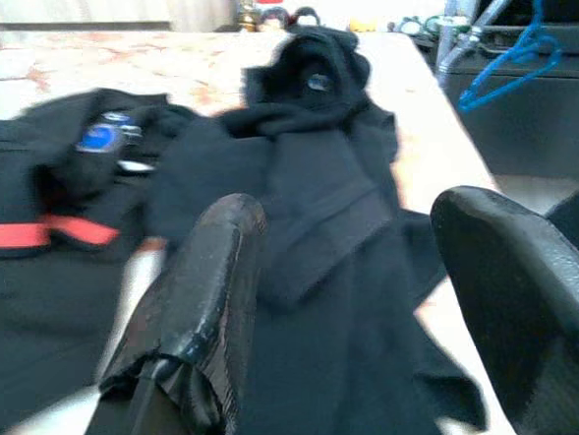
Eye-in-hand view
Q1. Relative to the camera, is the spot at x=451, y=218 nearer than the spot at x=205, y=264? Yes or no?
A1. No

